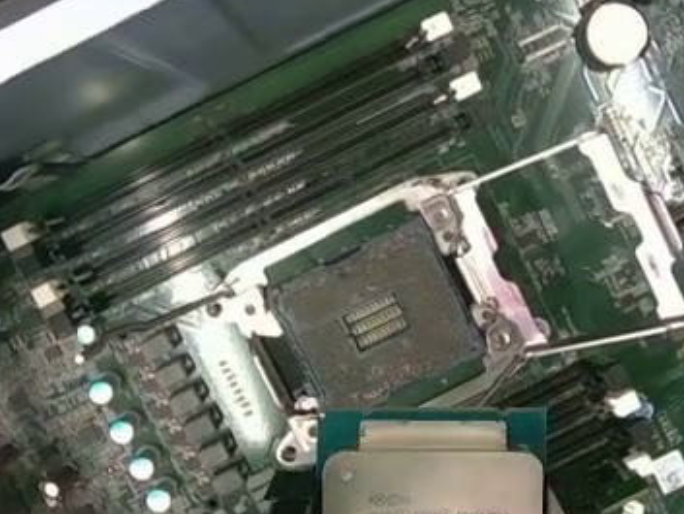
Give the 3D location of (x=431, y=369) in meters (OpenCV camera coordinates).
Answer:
(0.031, 0.038, 0.263)

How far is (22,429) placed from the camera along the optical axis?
0.900 feet

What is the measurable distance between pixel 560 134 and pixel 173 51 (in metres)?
0.135

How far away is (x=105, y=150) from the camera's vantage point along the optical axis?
26.0cm

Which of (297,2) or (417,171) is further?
(417,171)

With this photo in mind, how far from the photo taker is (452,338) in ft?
0.856

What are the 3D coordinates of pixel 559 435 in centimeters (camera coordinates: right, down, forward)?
(7.5, 6.1, 26.5)

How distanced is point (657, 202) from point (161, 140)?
0.520 ft

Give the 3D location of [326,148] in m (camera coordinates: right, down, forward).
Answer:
(-0.005, -0.036, 0.255)

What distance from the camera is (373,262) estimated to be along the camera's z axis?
0.259 m

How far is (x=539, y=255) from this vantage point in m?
0.260

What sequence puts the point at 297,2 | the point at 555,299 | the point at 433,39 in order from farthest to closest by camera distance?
the point at 555,299
the point at 433,39
the point at 297,2

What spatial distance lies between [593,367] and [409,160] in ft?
0.308

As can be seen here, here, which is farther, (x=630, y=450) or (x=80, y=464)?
(x=80, y=464)

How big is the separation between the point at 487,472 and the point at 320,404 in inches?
4.89

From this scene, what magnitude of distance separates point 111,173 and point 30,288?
0.048 m

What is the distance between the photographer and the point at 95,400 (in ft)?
0.864

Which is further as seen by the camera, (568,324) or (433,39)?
(568,324)

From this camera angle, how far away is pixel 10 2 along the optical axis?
0.108 meters

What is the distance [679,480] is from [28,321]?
23.3 cm

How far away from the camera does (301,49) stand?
0.250 meters

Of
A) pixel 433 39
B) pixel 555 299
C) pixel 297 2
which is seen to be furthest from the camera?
pixel 555 299

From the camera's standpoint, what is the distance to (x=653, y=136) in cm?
25.3
